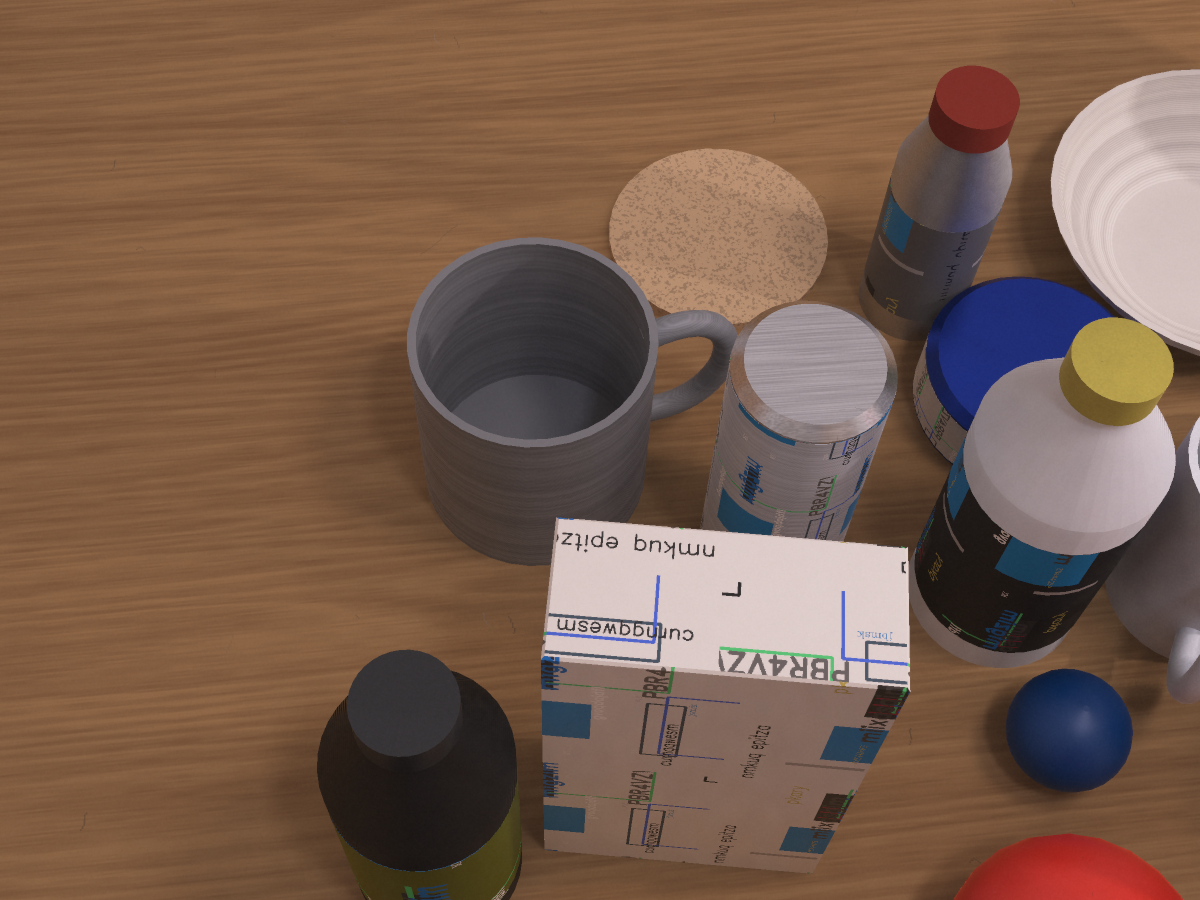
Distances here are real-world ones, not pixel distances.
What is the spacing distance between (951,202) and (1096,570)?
0.15m

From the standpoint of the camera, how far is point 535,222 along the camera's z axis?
68.9cm

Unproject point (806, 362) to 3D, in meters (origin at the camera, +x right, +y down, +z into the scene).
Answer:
(0.065, -0.027, 0.496)

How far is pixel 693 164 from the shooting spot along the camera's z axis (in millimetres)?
702

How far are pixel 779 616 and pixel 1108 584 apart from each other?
248 mm

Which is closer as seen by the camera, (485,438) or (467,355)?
(485,438)

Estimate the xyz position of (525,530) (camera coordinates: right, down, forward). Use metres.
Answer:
(-0.027, 0.029, 0.581)

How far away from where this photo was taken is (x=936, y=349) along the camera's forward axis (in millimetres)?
620

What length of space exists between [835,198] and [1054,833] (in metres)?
0.29

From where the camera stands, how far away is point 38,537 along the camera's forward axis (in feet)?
1.99

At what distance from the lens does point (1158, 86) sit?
693 millimetres

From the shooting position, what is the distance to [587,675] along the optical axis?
1.337 ft

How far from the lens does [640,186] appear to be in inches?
27.35

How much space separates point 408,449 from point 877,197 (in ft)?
0.78

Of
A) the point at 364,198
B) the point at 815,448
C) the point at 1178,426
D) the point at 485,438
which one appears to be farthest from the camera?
the point at 364,198

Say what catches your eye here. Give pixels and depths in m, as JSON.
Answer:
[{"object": "box", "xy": [715, 690], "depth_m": 0.409}, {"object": "ball", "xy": [1069, 730], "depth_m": 0.537}]

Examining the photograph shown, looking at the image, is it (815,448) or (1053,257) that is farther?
(1053,257)

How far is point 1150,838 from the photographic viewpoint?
1.840 feet
